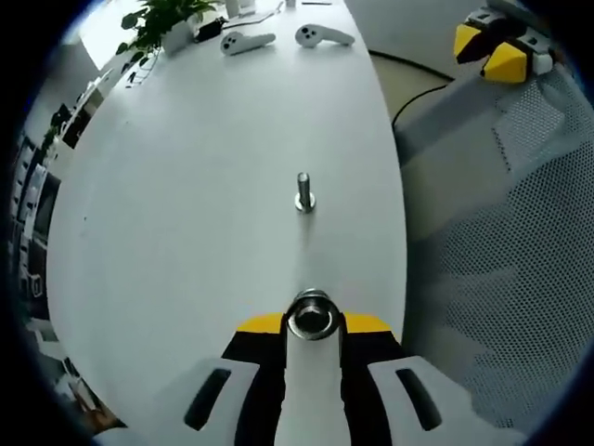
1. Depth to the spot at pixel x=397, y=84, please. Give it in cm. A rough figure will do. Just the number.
128
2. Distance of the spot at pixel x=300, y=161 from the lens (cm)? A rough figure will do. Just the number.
22
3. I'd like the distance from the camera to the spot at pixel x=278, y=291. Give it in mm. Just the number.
185
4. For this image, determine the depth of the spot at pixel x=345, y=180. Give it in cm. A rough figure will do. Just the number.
21
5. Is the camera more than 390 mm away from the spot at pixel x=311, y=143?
No.
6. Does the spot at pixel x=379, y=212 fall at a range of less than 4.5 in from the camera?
No.
